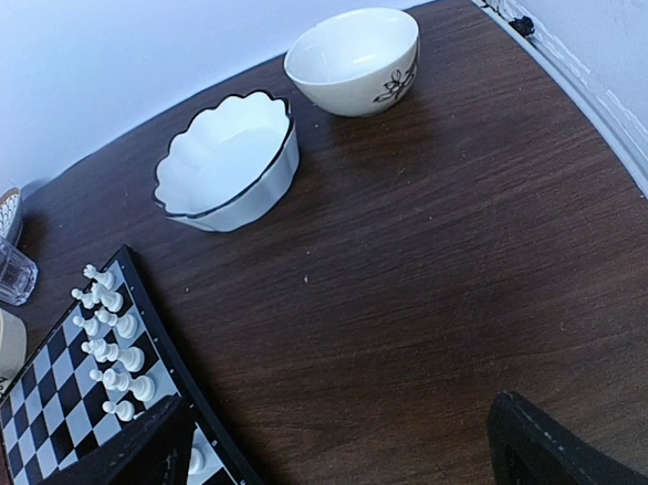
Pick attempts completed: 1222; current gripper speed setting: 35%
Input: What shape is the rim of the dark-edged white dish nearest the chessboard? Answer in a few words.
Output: Wavy and scalloped
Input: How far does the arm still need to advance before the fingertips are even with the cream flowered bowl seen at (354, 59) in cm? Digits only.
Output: 30.5
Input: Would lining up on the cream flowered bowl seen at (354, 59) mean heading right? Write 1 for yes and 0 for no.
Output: 1
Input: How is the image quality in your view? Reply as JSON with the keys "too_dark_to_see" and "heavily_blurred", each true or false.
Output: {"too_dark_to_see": false, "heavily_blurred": false}
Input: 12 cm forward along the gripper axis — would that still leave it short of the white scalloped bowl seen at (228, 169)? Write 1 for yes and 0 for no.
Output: 1
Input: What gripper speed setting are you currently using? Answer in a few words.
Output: 35%
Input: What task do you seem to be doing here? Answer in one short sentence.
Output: I seem to be handling items on a tabletop, though my gripper looks empty and the exact task isn't clear.
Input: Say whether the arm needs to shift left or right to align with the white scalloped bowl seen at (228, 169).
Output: left
